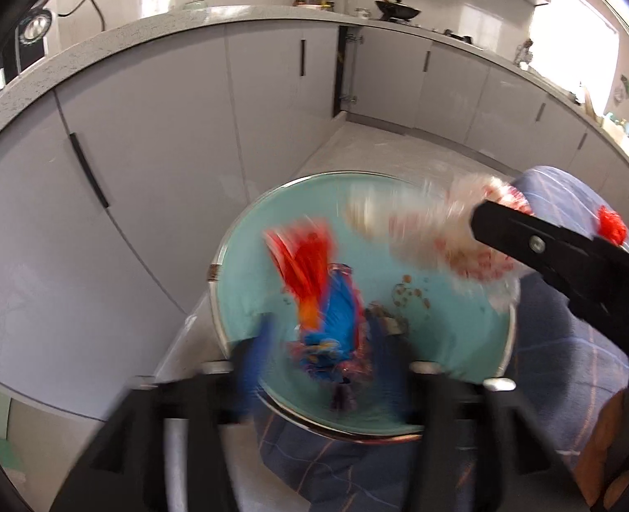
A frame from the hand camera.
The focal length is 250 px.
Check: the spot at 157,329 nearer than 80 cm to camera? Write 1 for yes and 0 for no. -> 1
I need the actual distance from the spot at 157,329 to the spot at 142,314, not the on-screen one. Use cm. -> 8.4
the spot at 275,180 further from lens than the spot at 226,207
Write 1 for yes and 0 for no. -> 1
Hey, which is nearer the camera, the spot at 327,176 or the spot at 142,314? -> spot at 327,176
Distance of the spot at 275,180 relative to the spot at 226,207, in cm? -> 30.4
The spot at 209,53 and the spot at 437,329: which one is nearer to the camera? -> spot at 437,329
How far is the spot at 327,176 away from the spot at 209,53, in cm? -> 44.8
